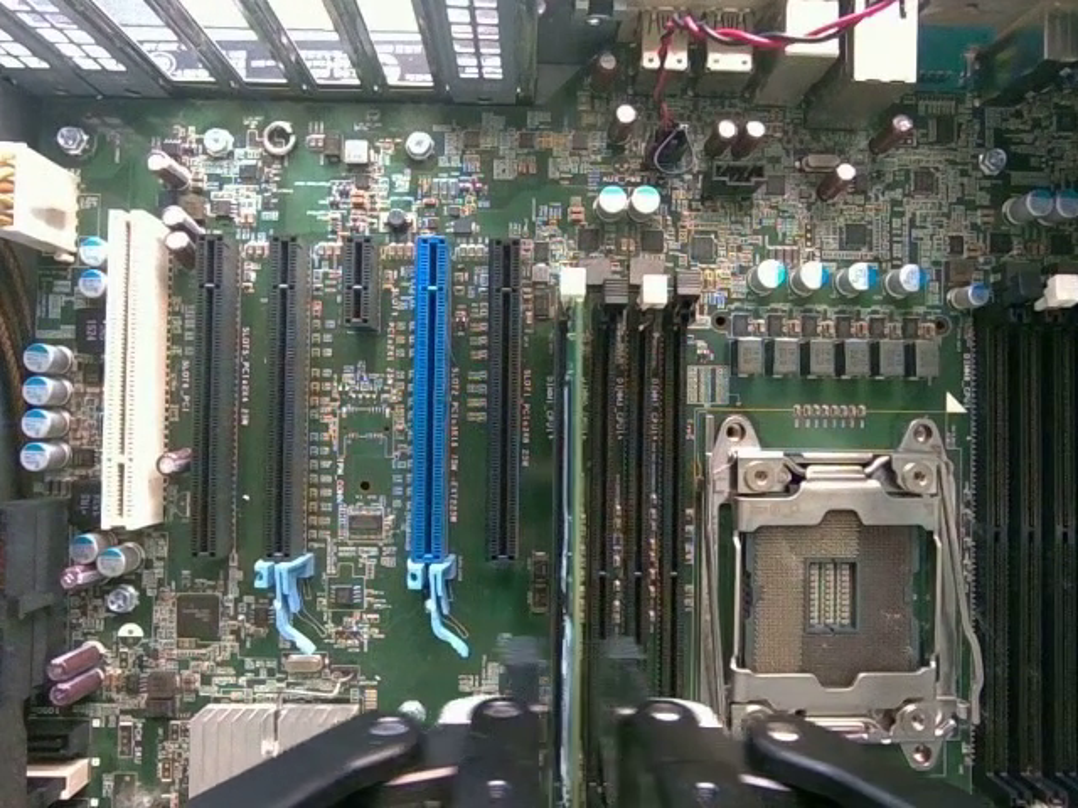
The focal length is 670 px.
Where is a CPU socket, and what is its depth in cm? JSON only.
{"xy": [836, 590], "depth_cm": 19.6}
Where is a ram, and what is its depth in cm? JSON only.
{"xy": [573, 505], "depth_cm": 18.9}
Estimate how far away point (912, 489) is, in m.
0.192
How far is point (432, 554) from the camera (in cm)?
18.4
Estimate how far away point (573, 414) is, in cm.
17.8
